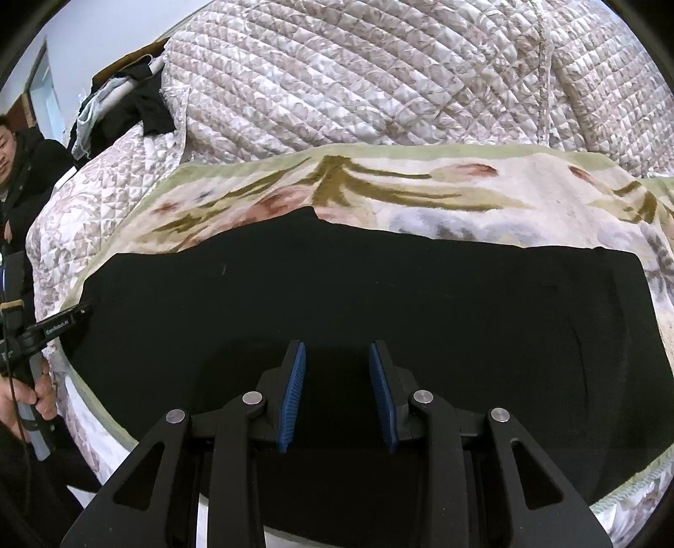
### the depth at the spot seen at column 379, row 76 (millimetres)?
333

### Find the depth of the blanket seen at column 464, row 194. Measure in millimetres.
240

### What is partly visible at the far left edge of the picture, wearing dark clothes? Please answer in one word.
Person

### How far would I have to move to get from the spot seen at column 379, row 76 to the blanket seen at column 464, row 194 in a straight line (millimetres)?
280

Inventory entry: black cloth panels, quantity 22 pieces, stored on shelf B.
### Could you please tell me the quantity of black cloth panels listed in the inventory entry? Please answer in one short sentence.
The entry lists 22 pieces.

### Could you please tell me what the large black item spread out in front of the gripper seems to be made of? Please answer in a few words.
Dark woven fabric

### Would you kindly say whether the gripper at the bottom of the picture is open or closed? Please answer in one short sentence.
The gripper is open.

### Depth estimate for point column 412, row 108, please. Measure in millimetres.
346

